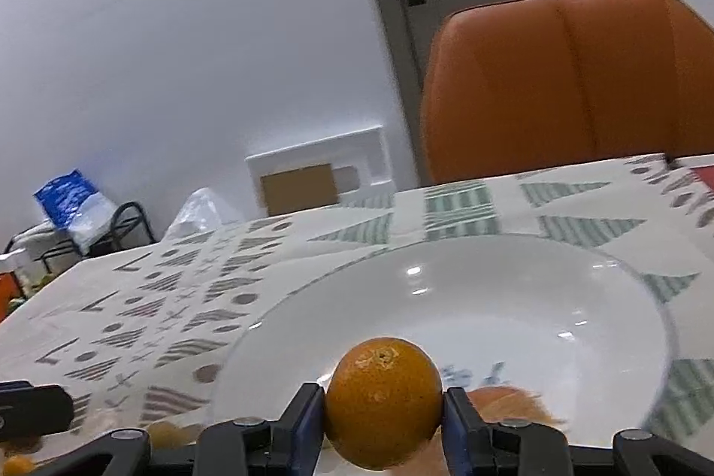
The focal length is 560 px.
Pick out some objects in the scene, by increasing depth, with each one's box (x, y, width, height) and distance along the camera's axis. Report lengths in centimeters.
small yellow fruit: [146, 420, 55, 30]; 26.0 cm
clear plastic bag: [164, 187, 82, 53]; 173.1 cm

